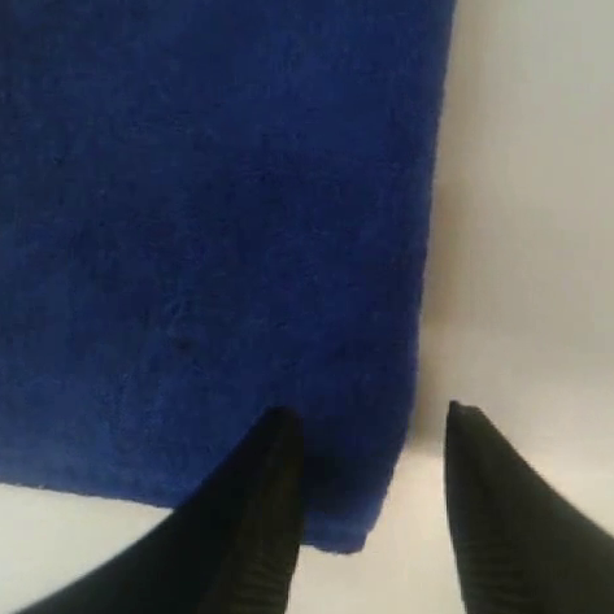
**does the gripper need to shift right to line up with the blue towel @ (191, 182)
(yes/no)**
No

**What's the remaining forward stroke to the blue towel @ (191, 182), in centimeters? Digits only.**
1.7

